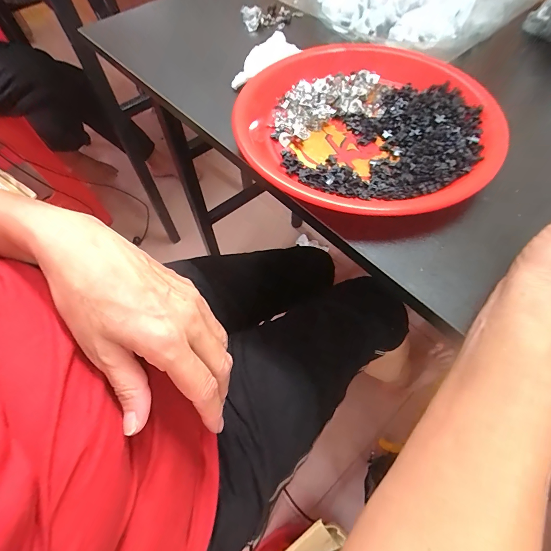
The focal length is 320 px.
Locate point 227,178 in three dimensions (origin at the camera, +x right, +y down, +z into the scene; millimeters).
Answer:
(-193, -390, 1297)

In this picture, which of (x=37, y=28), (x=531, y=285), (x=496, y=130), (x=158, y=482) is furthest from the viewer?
(x=37, y=28)

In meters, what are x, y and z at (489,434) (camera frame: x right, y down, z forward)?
(0.097, 0.072, 0.146)

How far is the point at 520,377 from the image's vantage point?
153mm

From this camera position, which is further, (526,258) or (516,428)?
(526,258)

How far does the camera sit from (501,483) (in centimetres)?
13.4

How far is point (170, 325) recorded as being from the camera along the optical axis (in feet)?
0.63

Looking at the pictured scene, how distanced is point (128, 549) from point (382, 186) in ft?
1.03

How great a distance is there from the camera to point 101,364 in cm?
19.4

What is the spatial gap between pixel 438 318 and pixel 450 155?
14.1 cm

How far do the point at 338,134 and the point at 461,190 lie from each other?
4.95 inches

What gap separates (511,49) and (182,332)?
513 mm

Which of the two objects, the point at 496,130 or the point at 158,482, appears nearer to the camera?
the point at 158,482

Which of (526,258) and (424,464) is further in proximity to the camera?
(526,258)

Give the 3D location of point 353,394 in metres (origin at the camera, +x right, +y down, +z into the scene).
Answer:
(0.209, 0.317, 0.854)

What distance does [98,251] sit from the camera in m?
0.19

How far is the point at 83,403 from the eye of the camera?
190 millimetres

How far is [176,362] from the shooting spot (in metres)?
0.19

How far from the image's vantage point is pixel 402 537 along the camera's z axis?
139mm

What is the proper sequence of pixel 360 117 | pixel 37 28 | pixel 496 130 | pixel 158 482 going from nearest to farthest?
pixel 158 482 < pixel 496 130 < pixel 360 117 < pixel 37 28

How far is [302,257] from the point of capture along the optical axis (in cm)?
58.0

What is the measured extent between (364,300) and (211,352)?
35.9 cm

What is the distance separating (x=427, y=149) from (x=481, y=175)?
5.1 cm
